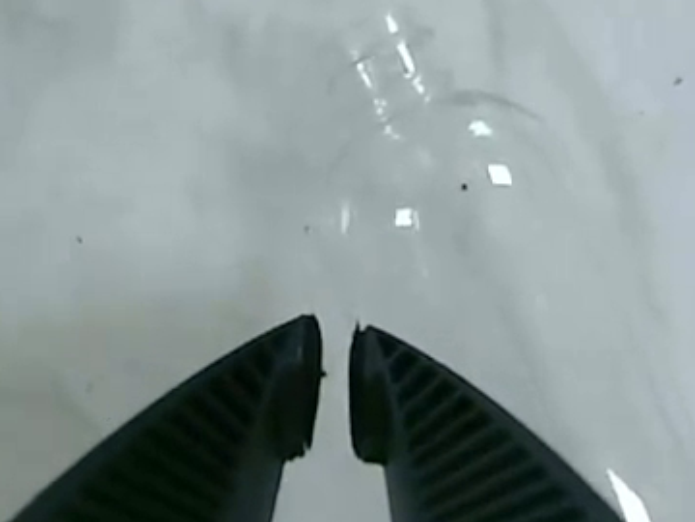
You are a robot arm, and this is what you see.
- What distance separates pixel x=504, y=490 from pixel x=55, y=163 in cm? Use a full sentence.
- Between pixel x=504, y=490 and pixel x=55, y=163, the distance is 9.4 centimeters.
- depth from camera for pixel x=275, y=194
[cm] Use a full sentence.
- The z-distance from the camera to pixel x=275, y=194 is 15.7 centimeters.
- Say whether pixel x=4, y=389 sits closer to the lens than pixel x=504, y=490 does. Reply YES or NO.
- NO
